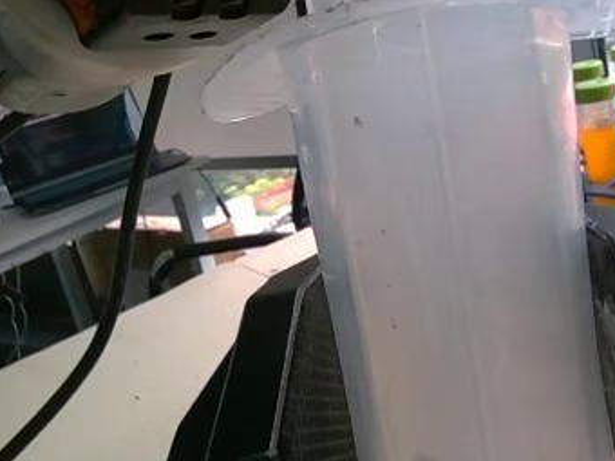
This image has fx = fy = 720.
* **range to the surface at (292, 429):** 0.068 m
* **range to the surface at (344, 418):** 0.087 m
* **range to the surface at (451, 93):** 0.075 m
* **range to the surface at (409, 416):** 0.083 m
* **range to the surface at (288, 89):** 0.083 m
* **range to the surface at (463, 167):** 0.076 m
